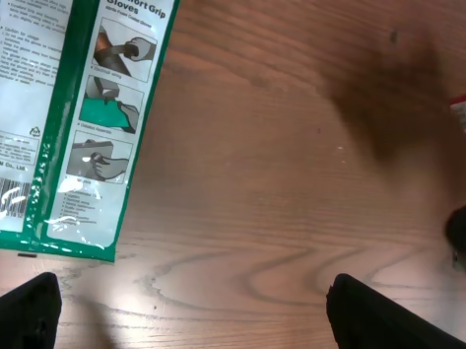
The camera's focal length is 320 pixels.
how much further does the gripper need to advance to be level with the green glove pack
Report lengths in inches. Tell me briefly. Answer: Looks like 7.4 inches.
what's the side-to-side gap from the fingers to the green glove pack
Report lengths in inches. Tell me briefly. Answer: Roughly 4.3 inches left for the green glove pack.
